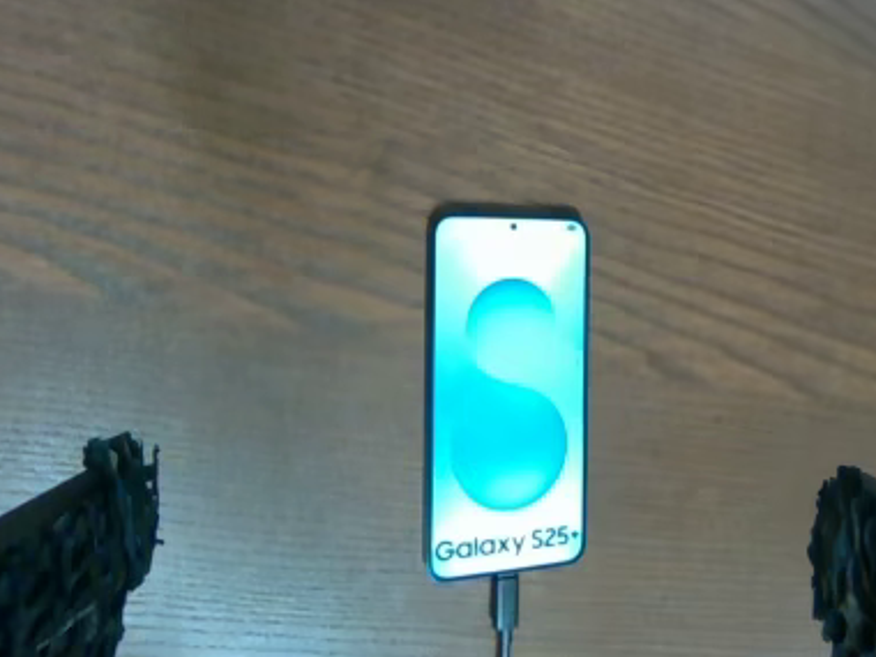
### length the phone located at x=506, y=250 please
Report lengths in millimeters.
161 mm

